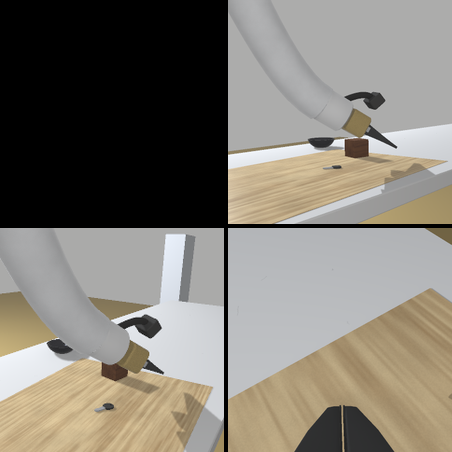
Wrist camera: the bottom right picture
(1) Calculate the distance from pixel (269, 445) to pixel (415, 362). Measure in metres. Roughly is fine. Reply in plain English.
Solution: Between pixel (269, 445) and pixel (415, 362), the distance is 0.08 metres.
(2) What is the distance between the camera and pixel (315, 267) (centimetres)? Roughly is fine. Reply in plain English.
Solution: Seen from the camera, pixel (315, 267) lies at a depth of 21 centimetres.
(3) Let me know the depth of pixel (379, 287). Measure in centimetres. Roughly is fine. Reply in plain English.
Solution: Pixel (379, 287) has a depth from the camera of 19 centimetres.
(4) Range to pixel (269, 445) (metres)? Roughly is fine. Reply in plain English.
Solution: The z-distance from the camera to pixel (269, 445) is 0.12 metres.
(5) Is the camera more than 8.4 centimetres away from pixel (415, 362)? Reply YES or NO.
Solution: YES
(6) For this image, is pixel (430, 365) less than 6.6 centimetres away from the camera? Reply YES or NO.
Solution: NO
